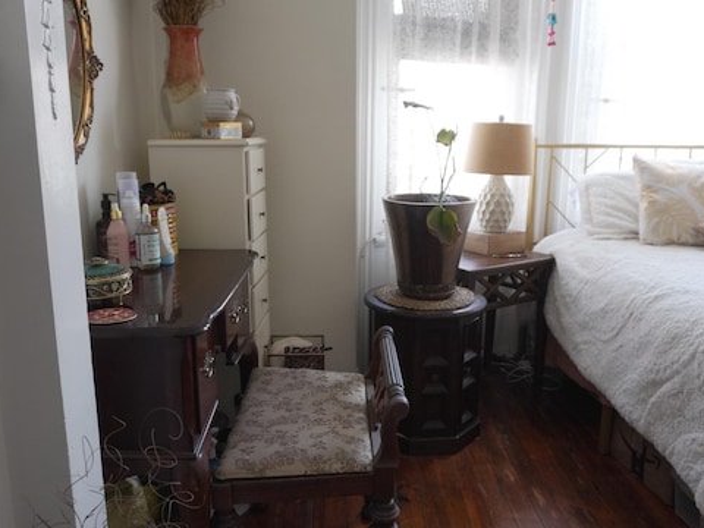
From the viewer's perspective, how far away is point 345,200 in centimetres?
237

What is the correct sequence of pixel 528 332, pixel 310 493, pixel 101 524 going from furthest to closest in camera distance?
pixel 528 332 → pixel 310 493 → pixel 101 524

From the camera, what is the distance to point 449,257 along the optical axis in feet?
6.84

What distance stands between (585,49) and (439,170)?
2.86 ft

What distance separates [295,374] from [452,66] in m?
1.59

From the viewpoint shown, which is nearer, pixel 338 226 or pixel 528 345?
pixel 338 226

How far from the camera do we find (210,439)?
51.9 inches

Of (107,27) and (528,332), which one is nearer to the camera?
(107,27)

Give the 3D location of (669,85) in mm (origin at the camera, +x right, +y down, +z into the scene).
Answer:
(1480, -831, 2840)

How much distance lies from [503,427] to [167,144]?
1651mm

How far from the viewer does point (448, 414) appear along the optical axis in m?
2.19

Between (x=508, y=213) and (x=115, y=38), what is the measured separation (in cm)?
161

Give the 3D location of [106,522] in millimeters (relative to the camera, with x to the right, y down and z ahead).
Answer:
(-420, 443, 1031)

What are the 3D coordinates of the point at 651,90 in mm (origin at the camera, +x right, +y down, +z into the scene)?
(1393, -807, 2830)

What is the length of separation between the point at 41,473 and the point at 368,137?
1.96 metres

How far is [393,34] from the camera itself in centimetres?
253

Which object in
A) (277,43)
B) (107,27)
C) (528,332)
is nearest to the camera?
(107,27)

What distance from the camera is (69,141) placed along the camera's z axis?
87 centimetres

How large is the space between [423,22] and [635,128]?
1145 millimetres

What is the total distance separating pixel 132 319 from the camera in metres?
1.16

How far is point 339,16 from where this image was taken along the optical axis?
7.33 feet

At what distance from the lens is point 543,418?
2494mm

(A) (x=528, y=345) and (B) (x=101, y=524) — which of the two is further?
(A) (x=528, y=345)
